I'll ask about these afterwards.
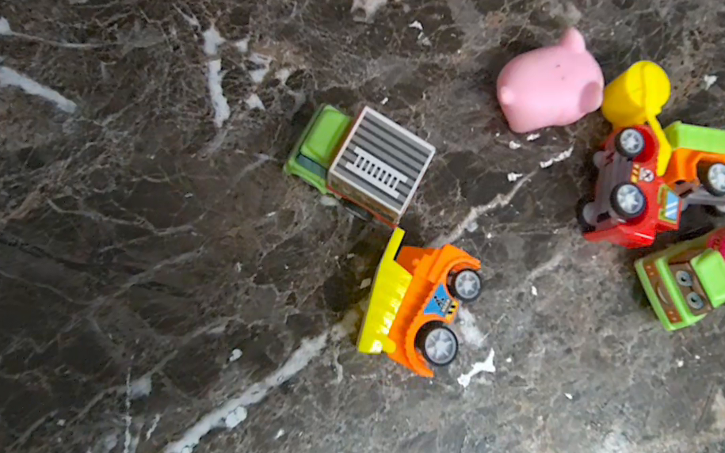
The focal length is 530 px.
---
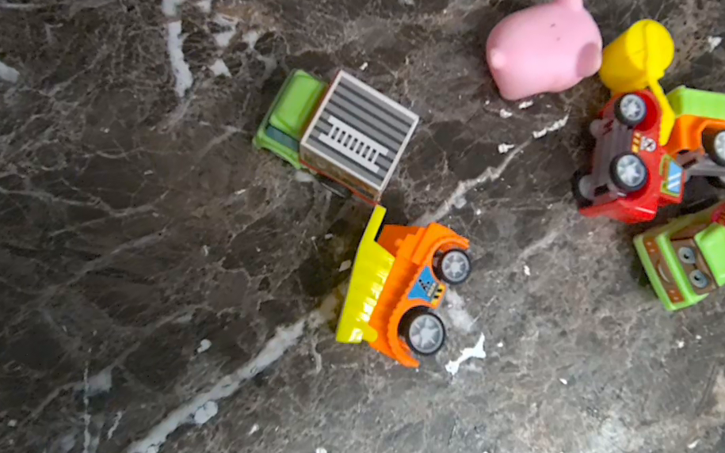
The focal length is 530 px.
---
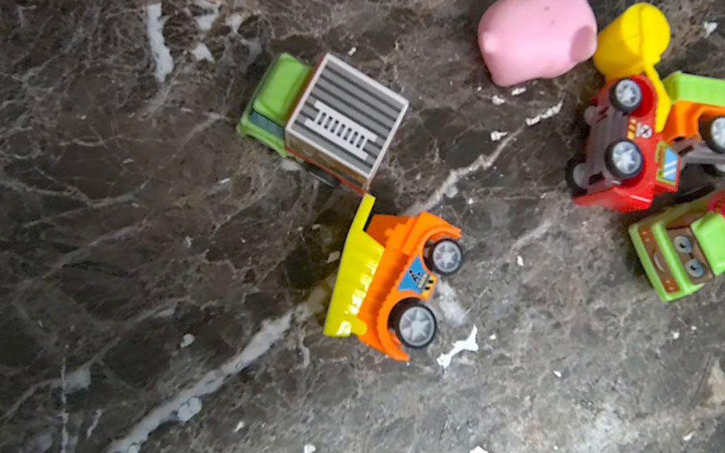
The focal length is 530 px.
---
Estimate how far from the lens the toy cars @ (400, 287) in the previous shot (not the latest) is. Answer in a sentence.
Looking through the camera, the toy cars @ (400, 287) in the previous shot (not the latest) is about 6.8 in away.

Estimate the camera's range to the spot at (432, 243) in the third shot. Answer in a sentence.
The range from the camera to the spot at (432, 243) in the third shot is 6.7 in.

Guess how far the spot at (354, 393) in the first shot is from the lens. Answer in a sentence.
The range from the camera to the spot at (354, 393) in the first shot is 8.2 in.

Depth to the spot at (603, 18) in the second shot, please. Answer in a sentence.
The spot at (603, 18) in the second shot sits 8.6 in from the camera.

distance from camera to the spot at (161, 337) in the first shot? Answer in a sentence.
The spot at (161, 337) in the first shot has a depth from the camera of 8.0 in.

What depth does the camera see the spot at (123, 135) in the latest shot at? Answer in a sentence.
Measured from the camera, the spot at (123, 135) in the latest shot is 7.3 in away.

